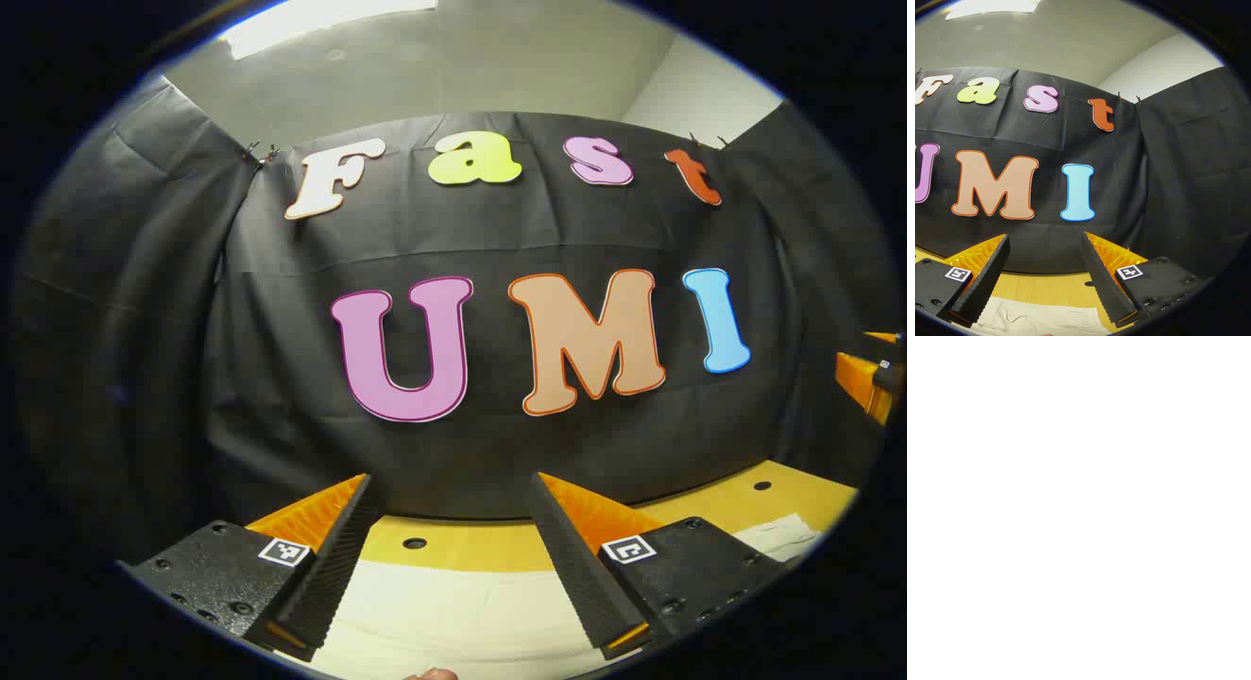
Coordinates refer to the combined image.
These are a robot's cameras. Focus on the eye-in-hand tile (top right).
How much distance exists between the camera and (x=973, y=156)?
507 millimetres

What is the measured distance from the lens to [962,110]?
551 mm

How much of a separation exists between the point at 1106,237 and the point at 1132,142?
735mm

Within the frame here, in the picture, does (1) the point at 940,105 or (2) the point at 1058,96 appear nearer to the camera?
(1) the point at 940,105

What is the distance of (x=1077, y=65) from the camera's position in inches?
80.50

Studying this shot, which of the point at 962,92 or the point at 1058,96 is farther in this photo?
the point at 1058,96

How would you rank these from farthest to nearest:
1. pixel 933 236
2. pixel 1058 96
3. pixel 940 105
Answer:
pixel 1058 96 → pixel 940 105 → pixel 933 236

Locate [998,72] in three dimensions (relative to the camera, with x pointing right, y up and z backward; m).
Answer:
(-0.520, 0.769, -0.702)

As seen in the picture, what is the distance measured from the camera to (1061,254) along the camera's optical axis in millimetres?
557

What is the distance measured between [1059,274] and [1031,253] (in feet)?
0.809

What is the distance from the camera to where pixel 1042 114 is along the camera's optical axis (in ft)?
2.445

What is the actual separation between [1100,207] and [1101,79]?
9.208 ft

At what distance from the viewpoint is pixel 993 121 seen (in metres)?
0.616

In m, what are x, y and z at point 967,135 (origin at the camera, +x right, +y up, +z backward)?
(-0.535, 0.183, -0.539)

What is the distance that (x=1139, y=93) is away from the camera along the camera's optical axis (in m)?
1.597

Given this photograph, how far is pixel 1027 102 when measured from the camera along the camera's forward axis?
74.0cm

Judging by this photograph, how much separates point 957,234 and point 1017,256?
29.1cm

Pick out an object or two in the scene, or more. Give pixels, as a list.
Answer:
- trousers [1035, 319]
